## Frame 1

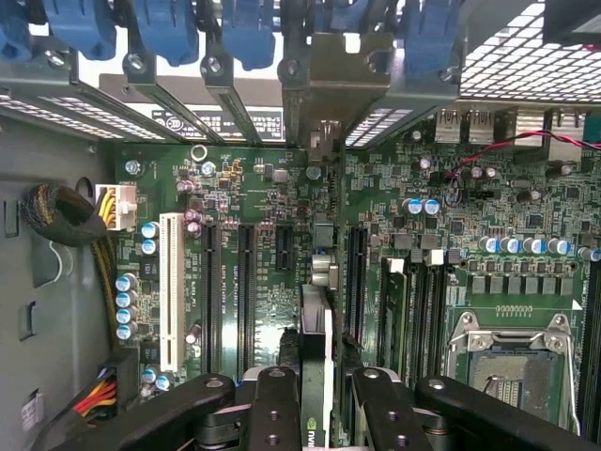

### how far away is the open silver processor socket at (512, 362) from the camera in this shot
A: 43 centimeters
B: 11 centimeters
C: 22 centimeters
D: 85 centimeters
C

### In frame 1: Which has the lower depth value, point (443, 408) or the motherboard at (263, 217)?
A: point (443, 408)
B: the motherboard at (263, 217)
A

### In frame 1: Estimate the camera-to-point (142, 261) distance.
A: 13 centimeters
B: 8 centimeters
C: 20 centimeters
C

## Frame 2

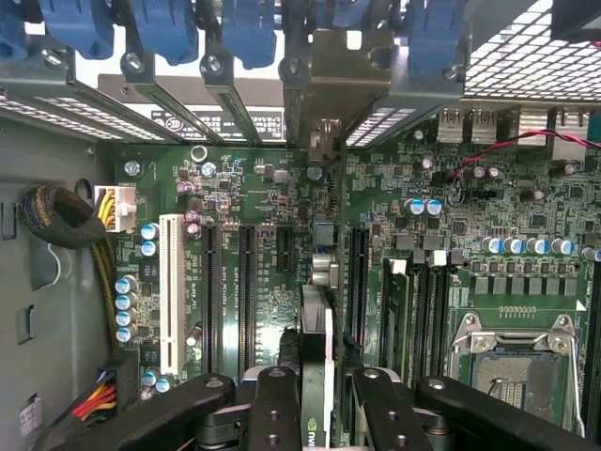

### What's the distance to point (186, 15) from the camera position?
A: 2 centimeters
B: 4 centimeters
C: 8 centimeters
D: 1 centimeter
C

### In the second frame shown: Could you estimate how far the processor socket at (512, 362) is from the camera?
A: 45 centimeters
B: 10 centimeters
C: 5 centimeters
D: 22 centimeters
D

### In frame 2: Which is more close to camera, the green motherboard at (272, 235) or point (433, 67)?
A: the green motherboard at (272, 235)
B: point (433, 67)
B

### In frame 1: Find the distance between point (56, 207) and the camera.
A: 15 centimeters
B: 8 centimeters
A

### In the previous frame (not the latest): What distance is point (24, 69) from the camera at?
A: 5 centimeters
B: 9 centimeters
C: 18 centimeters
B

